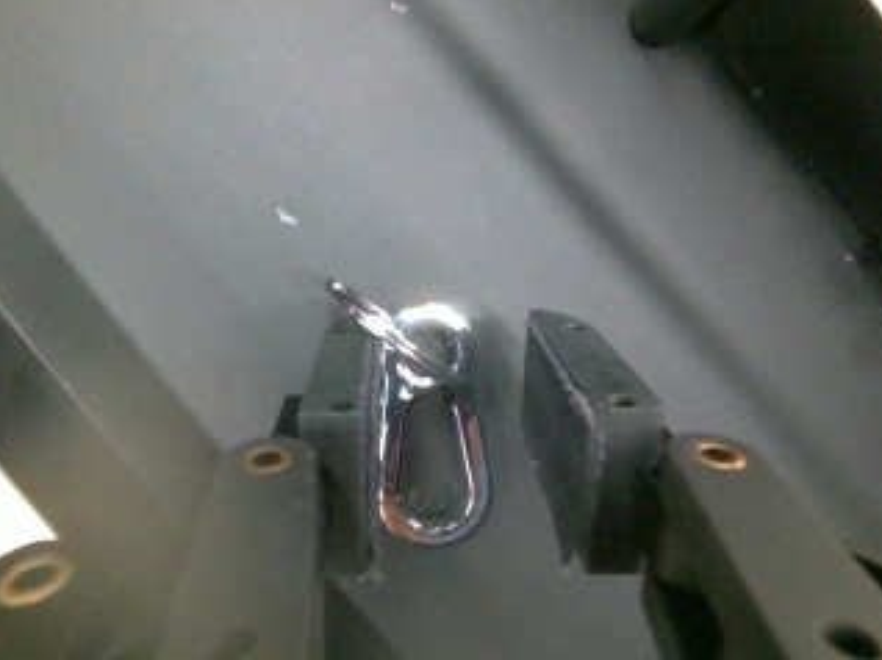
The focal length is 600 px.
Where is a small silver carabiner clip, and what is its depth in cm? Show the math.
Pixel: (420, 372)
Edges: (399, 310), (453, 542)
Span in the image = √((453 - 399)² + (542 - 310)²) = 238 px
True span ≈ 5.0 cm
Depth = focal length · true span / span in the image = 600 · 5.0 / 238 = 12.6 cm
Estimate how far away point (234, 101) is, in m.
0.120
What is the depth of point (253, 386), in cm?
12.2
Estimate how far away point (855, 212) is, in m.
0.125
